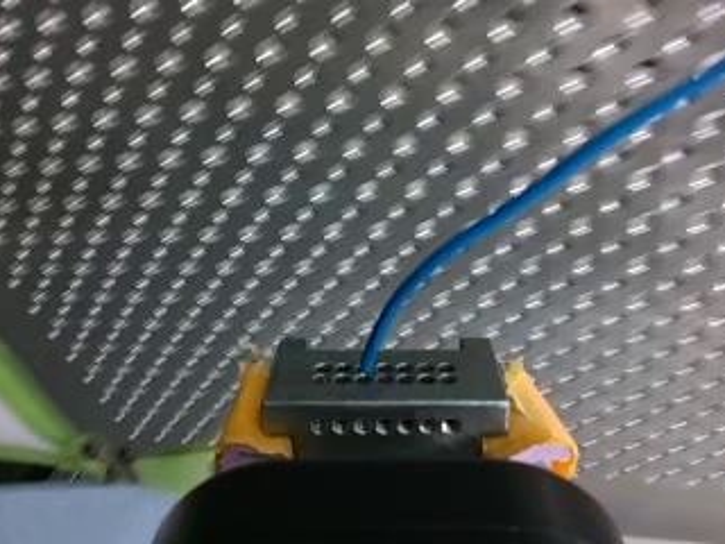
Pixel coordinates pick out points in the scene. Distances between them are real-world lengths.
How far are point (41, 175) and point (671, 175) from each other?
10.15 inches

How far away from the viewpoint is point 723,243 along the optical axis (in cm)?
24.6

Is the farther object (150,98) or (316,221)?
(316,221)

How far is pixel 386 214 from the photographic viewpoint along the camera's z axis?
0.274 metres

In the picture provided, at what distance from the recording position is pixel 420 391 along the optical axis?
0.372ft

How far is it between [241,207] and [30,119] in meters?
0.092

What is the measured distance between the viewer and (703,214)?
0.788ft

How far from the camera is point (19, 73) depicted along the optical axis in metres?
0.270

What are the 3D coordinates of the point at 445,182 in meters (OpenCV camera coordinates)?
(0.031, -0.034, 0.257)

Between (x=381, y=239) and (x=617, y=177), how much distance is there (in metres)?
0.094

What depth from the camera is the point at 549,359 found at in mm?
310

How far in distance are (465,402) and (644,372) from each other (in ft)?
0.718

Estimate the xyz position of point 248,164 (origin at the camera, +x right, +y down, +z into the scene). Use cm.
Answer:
(-4.6, -4.3, 27.4)

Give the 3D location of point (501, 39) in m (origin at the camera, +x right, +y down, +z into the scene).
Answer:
(0.044, -0.073, 0.215)

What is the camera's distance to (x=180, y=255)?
320 mm

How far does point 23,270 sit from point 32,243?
2.6 centimetres

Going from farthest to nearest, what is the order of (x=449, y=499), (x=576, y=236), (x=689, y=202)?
(x=576, y=236), (x=689, y=202), (x=449, y=499)

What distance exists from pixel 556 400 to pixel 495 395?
0.230 meters

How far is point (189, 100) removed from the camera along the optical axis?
260mm

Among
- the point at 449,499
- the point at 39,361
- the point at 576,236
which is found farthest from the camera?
the point at 39,361

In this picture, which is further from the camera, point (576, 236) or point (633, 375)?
point (633, 375)

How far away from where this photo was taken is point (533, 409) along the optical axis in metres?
0.118

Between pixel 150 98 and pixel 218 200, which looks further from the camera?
pixel 218 200
